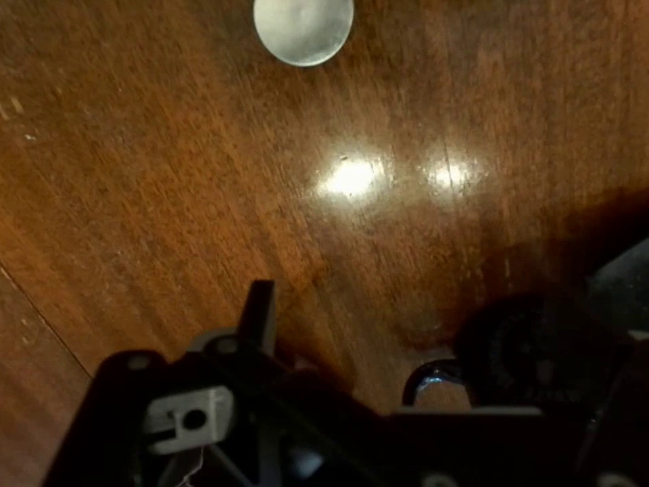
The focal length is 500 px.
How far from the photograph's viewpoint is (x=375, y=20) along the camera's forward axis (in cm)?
22.1

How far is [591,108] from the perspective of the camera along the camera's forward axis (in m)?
0.244

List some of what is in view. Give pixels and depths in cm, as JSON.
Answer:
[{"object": "disc", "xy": [304, 31], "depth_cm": 22.1}]

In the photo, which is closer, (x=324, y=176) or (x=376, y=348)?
(x=324, y=176)

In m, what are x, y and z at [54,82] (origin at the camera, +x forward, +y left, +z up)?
(0.230, 0.127, 0.076)

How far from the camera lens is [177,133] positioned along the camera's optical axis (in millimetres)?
244

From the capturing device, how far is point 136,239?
0.901 ft

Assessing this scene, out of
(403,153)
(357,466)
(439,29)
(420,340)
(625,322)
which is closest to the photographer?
(357,466)

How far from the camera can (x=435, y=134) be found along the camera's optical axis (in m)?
0.249

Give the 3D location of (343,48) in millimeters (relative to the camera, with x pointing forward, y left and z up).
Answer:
(227, -9, 89)

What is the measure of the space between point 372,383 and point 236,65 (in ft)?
0.731

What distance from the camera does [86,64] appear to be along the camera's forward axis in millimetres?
227

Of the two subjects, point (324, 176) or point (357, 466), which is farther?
point (324, 176)

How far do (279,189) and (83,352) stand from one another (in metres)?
0.174

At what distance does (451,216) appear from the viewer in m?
0.273

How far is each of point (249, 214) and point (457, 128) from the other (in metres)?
0.117

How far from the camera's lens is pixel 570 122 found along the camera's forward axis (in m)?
0.248

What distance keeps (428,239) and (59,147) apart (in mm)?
199
